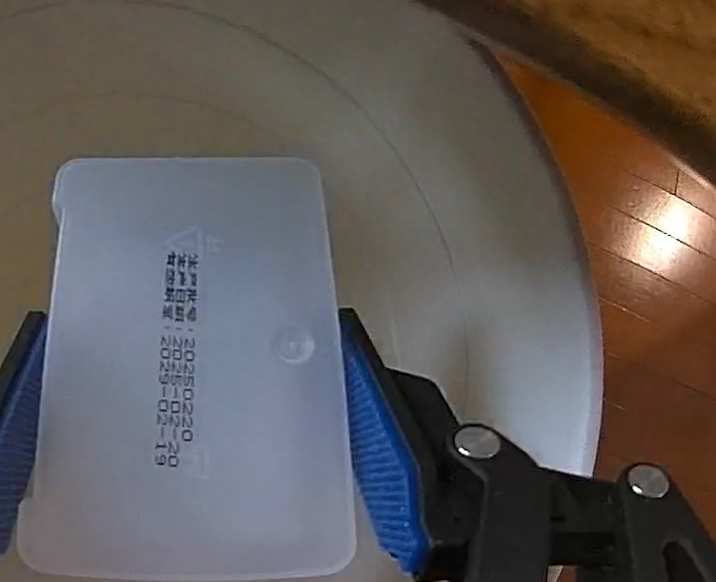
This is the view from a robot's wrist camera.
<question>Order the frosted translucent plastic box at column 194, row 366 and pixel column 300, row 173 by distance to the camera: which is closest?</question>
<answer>the frosted translucent plastic box at column 194, row 366</answer>
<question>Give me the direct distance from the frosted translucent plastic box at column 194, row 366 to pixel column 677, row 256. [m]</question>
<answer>0.891 m</answer>
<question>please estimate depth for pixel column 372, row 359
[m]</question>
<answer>0.104 m</answer>
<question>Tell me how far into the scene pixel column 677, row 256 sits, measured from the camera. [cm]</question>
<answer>83.2 cm</answer>
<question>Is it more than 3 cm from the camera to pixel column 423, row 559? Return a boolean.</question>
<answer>true</answer>
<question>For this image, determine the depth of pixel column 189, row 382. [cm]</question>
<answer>10.3 cm</answer>
